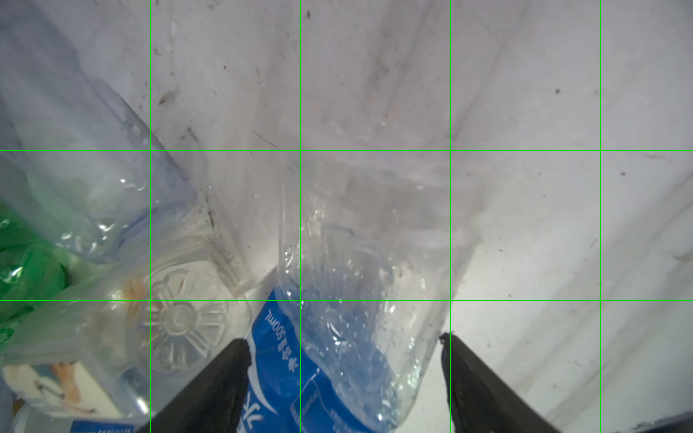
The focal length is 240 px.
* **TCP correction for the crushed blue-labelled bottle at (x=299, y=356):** Left 18 mm, then down 18 mm.
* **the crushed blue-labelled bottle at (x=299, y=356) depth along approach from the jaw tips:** 9 mm.
